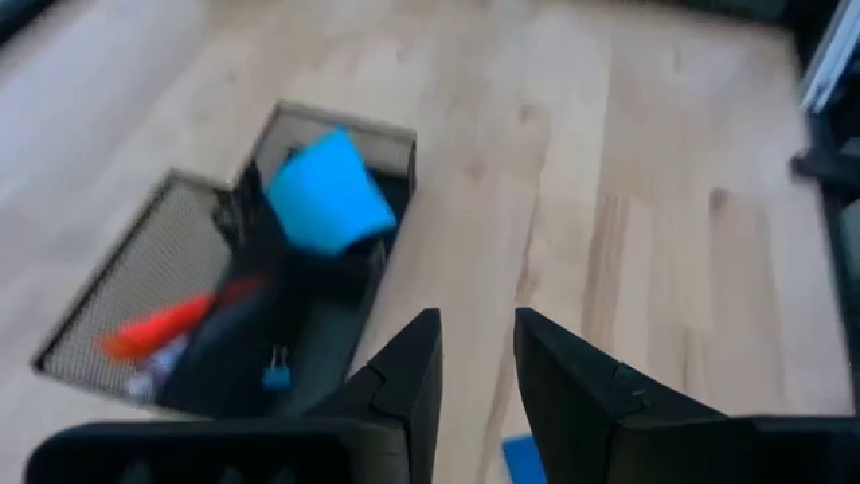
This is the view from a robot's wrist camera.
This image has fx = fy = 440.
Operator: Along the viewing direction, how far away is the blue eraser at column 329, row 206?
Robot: 29.0 cm
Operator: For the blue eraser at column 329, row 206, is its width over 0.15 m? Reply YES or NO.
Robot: NO
